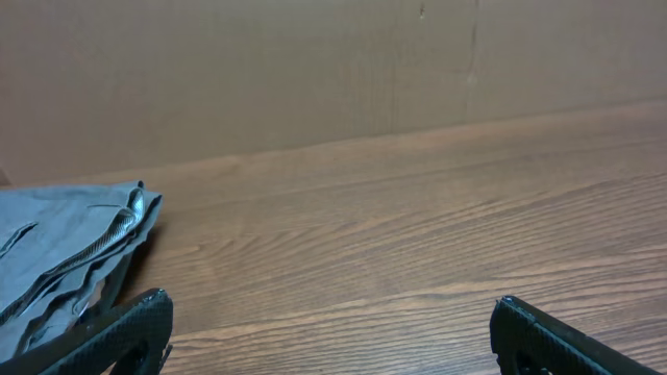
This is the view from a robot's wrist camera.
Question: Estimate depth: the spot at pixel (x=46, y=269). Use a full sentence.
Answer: From the lens, the spot at pixel (x=46, y=269) is about 10.3 in away.

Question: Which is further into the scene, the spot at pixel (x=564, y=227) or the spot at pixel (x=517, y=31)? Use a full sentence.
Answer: Between the spot at pixel (x=564, y=227) and the spot at pixel (x=517, y=31), the more distant from the lens is the spot at pixel (x=517, y=31).

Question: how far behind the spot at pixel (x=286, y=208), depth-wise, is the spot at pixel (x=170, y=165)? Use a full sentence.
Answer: From the viewpoint, the spot at pixel (x=170, y=165) is farther than the spot at pixel (x=286, y=208) by approximately 5.7 in.

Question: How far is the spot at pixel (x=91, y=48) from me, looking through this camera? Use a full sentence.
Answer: The camera sees the spot at pixel (x=91, y=48) at a depth of 19.6 in.

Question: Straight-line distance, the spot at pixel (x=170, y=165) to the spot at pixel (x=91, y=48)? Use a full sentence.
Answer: Between the spot at pixel (x=170, y=165) and the spot at pixel (x=91, y=48), the distance is 8.1 in.

